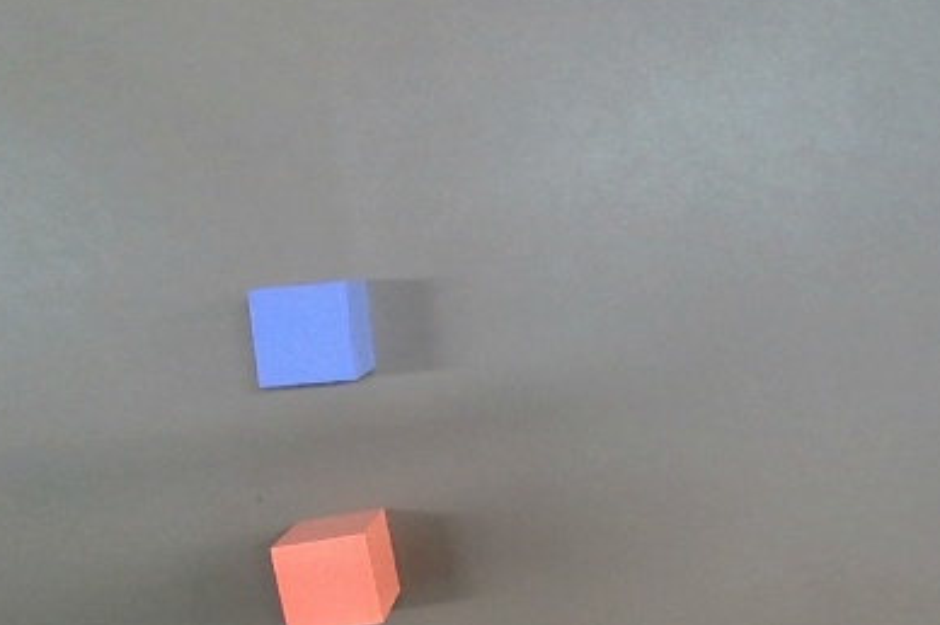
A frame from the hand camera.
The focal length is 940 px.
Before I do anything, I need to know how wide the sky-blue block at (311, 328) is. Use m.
around 0.072 metres
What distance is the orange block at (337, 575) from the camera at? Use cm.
around 59.3 centimetres
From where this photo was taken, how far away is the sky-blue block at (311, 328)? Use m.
around 0.571 metres
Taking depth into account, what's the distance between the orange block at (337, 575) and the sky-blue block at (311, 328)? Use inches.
around 6.2 inches
